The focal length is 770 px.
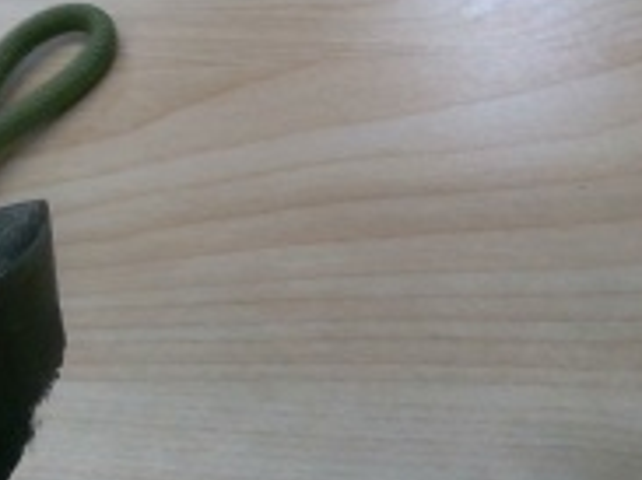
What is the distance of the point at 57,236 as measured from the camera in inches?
6.37

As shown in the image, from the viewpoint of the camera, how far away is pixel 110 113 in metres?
0.183

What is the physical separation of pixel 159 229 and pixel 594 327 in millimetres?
86

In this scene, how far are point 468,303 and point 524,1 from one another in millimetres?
89

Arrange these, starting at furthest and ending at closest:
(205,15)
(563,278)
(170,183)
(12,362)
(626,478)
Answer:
(205,15)
(170,183)
(563,278)
(626,478)
(12,362)

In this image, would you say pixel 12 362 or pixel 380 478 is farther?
pixel 380 478

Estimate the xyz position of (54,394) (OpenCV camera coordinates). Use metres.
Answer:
(-0.049, 0.028, 0.139)

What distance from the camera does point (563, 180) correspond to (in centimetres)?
15.2

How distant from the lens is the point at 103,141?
17.8cm

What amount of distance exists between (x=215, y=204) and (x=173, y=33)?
0.210 ft

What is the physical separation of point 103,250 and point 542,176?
91mm

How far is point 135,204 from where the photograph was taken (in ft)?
0.538

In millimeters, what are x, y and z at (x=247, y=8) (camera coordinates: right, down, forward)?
(-20, -62, 202)

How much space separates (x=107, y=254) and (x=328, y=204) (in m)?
0.047

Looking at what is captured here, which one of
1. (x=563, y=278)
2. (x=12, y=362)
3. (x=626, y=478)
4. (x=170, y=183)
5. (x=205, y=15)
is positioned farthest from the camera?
(x=205, y=15)

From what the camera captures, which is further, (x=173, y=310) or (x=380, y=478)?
(x=173, y=310)

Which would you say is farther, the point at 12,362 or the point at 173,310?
the point at 173,310

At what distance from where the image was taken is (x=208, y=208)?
0.527 ft

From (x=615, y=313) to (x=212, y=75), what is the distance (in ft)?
0.356

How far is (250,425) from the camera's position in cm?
13.0

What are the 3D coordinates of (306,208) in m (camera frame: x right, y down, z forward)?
(-0.003, -0.007, 0.157)

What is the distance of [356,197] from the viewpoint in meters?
0.157

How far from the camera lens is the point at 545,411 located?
0.125 m
